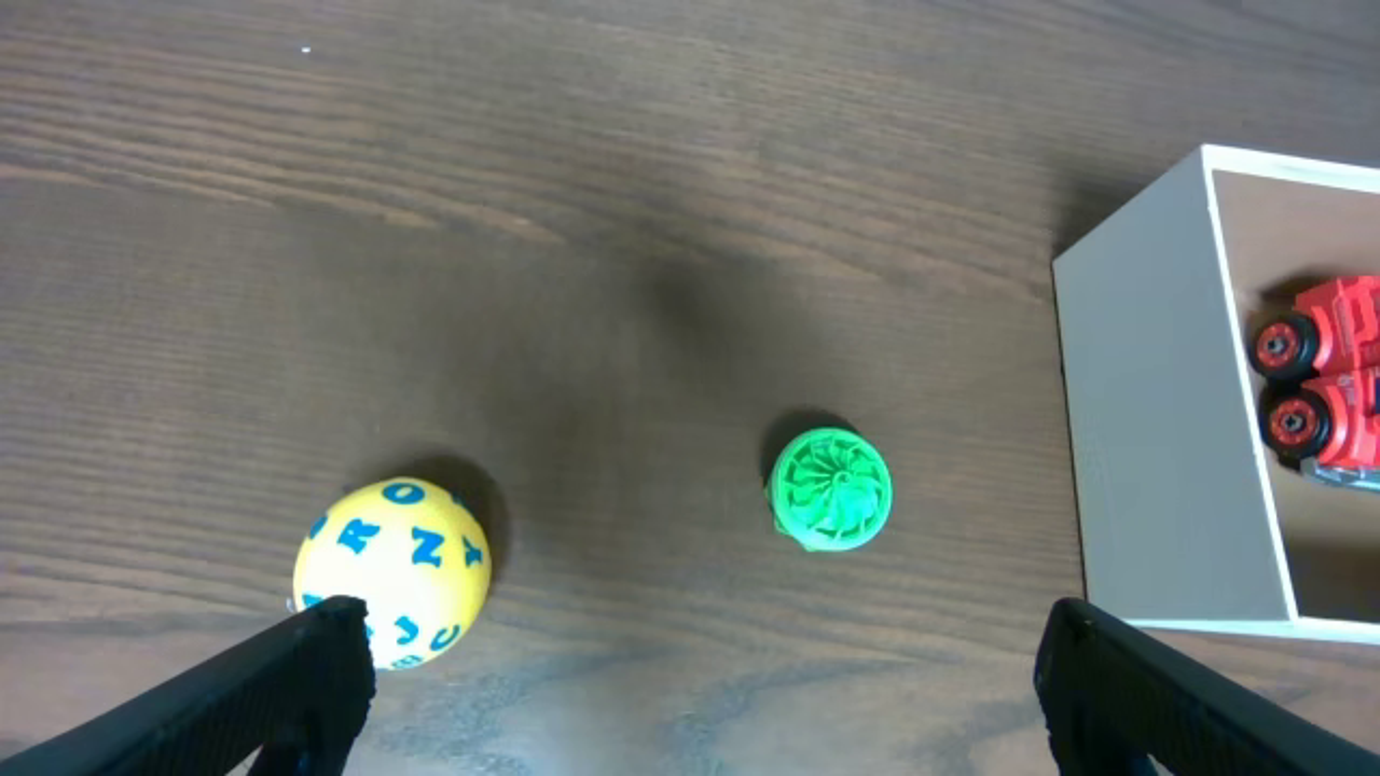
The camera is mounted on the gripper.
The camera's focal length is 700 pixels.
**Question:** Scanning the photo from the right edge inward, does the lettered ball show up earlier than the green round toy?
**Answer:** no

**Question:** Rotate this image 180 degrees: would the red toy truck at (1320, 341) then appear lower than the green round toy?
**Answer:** yes

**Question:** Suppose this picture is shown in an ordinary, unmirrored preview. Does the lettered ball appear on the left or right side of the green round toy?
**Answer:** left

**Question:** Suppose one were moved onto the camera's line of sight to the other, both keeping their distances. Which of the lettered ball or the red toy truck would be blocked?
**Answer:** the red toy truck

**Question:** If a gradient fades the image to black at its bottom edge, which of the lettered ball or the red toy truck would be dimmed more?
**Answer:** the lettered ball

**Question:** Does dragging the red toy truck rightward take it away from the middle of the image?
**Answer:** yes

